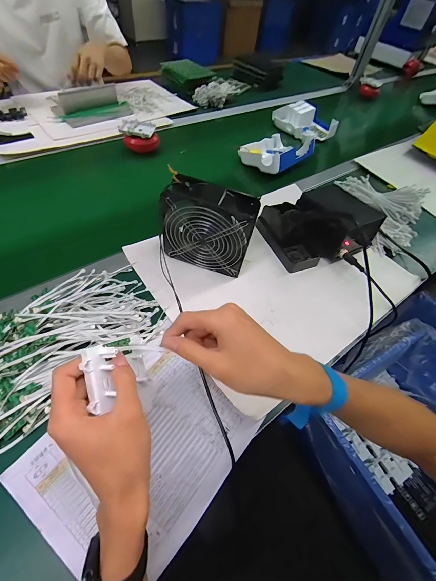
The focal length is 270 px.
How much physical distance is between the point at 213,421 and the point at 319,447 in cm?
30.8

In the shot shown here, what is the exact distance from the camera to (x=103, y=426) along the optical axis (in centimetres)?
22.1

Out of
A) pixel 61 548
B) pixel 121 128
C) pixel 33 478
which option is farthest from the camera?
pixel 121 128

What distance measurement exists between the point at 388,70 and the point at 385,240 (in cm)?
132.6

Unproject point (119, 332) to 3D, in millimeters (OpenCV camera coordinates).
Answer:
(-147, 63, 403)

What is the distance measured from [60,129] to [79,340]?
66.8cm

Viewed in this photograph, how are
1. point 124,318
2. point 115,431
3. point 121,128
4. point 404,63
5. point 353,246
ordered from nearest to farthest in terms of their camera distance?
point 115,431 < point 124,318 < point 353,246 < point 121,128 < point 404,63

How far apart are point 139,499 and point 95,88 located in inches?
39.16

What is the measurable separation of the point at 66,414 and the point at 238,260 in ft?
1.11

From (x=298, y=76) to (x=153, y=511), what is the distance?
5.640 feet

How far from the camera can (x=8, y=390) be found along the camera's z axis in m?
0.34

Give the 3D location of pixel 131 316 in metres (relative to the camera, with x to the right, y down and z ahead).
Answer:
(-0.134, 0.041, 0.418)

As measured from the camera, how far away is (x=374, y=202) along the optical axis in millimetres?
653

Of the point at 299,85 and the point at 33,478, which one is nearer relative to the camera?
the point at 33,478

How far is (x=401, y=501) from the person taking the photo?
0.64m

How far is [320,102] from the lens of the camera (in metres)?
1.19

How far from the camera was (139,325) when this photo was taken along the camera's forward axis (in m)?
0.43

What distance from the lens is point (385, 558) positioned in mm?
440

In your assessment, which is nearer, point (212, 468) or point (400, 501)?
point (212, 468)

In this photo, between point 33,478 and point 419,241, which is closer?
point 33,478

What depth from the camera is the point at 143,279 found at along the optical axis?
1.589 ft

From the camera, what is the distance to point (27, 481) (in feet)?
1.00

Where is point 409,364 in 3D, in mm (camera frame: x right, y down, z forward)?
(510, 196, 716)
